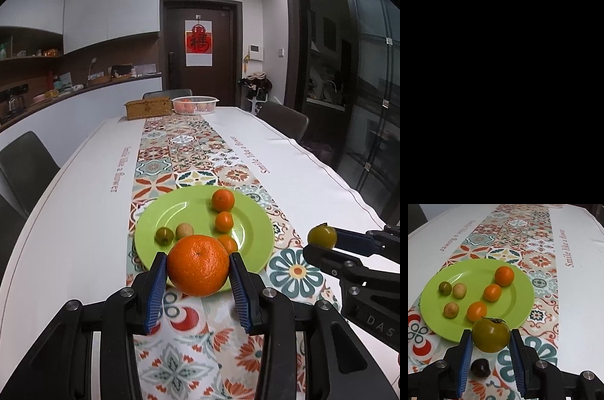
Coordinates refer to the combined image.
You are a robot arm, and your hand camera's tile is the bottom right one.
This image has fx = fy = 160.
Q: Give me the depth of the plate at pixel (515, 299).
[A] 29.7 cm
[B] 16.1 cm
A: A
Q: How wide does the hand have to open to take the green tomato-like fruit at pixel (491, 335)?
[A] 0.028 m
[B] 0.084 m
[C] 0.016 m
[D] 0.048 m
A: A
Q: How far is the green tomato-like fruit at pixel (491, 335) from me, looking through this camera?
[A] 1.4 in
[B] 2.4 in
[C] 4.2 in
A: C
